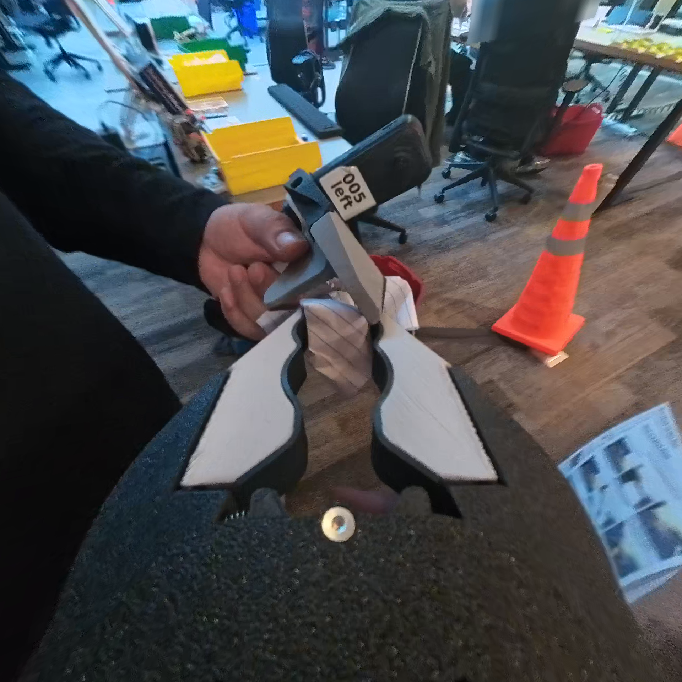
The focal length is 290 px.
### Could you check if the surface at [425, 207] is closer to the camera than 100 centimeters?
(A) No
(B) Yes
(A)

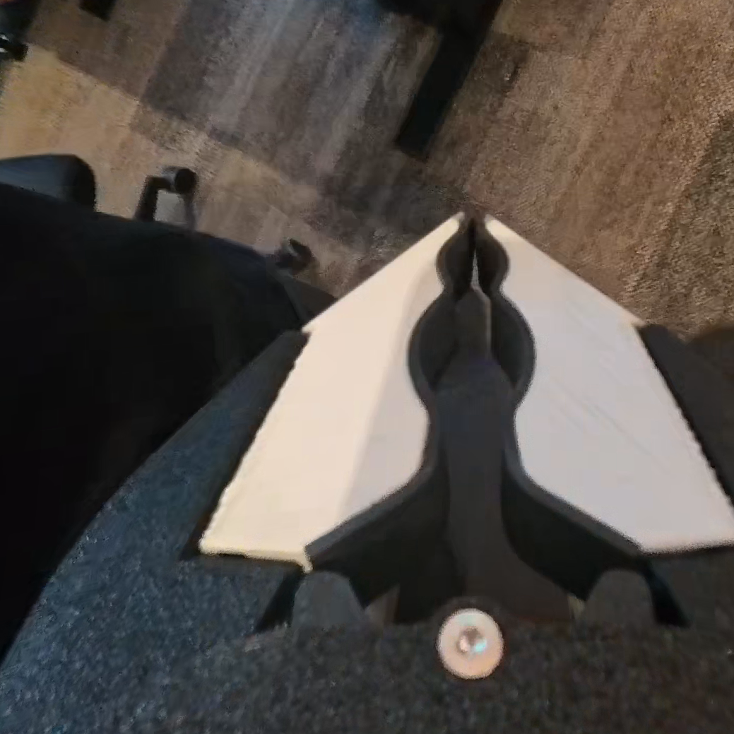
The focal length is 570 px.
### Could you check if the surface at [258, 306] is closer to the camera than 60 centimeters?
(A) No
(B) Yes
(B)

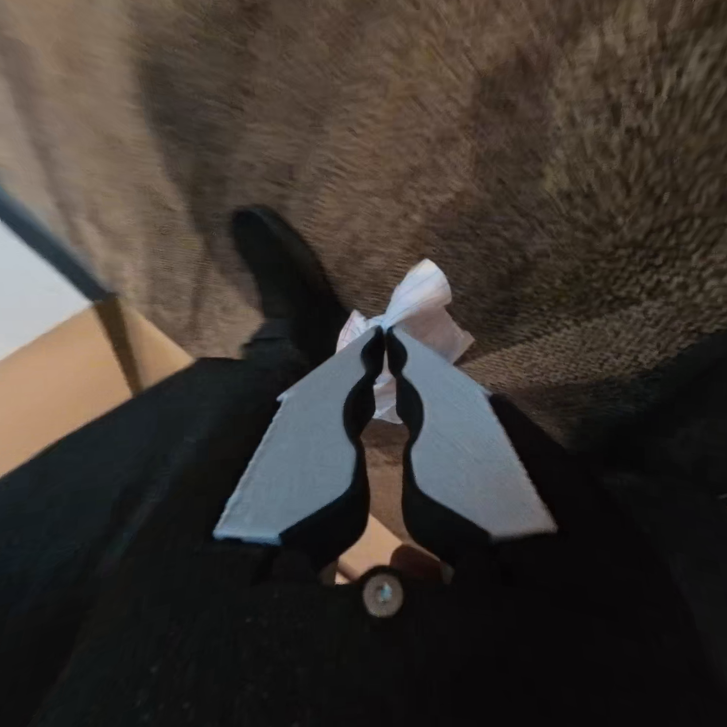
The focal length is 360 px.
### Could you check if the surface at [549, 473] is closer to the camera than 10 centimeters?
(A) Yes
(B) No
(A)

